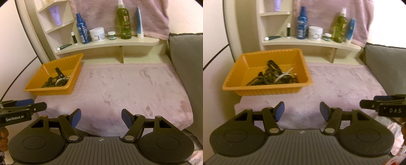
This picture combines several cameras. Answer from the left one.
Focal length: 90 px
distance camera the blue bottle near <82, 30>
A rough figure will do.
357mm
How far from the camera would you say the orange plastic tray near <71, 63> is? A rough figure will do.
436mm
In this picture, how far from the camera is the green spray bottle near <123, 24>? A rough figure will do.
302mm
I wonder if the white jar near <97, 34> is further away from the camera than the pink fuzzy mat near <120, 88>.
yes
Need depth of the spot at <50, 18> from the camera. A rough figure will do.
343mm
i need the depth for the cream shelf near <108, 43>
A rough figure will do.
352mm
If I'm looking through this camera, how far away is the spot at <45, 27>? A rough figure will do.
337mm
